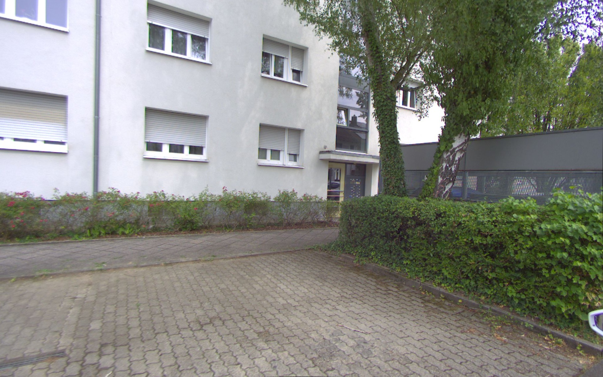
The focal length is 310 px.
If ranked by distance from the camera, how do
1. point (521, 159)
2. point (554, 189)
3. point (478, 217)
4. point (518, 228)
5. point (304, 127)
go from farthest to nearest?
point (304, 127) > point (521, 159) > point (554, 189) > point (478, 217) > point (518, 228)

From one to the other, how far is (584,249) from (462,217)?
135cm

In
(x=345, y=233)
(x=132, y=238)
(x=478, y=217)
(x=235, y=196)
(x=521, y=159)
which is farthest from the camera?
(x=235, y=196)

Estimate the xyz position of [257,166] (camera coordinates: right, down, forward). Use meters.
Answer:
(-1.54, -0.76, 10.25)

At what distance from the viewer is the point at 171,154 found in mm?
9179

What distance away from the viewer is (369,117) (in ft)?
20.7

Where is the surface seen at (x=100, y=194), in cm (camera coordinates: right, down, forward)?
(-472, 9, 716)

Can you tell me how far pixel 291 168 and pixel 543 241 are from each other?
8212mm

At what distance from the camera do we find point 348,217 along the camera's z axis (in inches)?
240

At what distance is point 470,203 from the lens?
4692mm

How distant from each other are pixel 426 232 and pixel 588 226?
1920 mm

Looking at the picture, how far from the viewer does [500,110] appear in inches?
192

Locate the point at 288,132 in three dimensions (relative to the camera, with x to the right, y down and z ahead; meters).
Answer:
(-0.55, -2.00, 11.06)

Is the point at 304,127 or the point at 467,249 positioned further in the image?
the point at 304,127

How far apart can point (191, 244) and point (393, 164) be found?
14.8 ft

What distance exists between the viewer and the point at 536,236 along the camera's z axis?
3406 mm

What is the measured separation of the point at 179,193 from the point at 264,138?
10.8 feet

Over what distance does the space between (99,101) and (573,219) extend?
9.69 metres

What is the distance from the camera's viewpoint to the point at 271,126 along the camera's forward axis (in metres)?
10.7

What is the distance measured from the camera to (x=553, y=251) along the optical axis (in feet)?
10.8

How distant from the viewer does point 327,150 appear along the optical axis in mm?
10874

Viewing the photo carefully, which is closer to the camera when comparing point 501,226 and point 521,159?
point 501,226

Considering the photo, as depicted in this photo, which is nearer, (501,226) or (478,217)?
(501,226)
